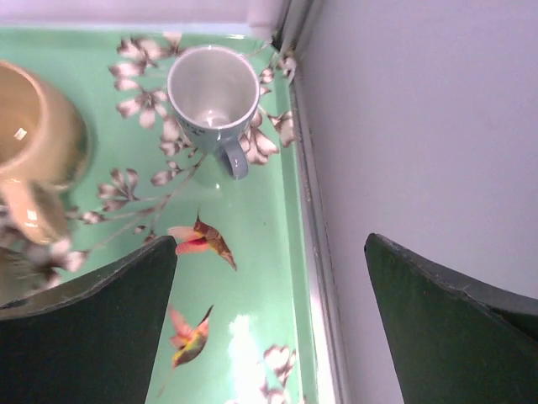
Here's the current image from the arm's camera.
Tell me the coordinates of the blue-grey handle in the camera's frame of reference, where the axes are x right, y up, z backward, in inches.
(-1.2, 1.5, -10.1)
Using camera axes x right, y up, z backward, what displacement in inches would take the gripper's fingertips to the cream glazed ceramic mug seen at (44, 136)?
(-6.0, 2.4, -2.6)
